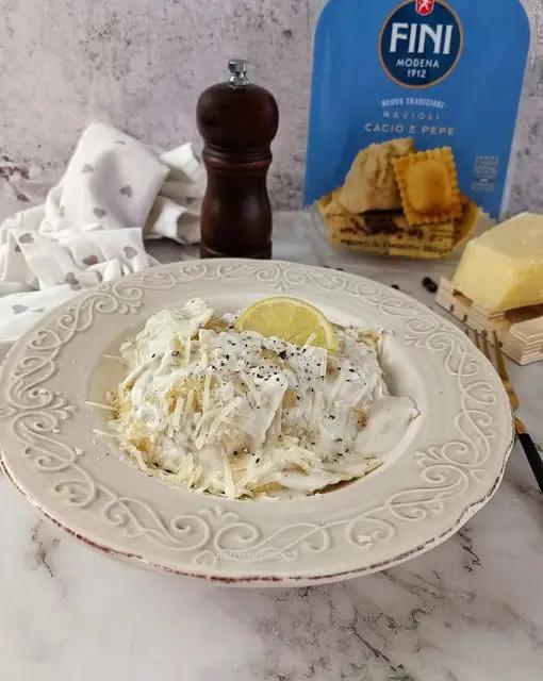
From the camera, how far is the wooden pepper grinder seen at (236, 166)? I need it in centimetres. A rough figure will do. 78 cm
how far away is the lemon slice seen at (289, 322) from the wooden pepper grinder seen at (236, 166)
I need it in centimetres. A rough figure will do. 15 cm
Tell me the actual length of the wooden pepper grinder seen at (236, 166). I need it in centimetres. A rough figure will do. 13 cm
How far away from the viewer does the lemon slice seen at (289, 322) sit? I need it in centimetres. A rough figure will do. 69 cm
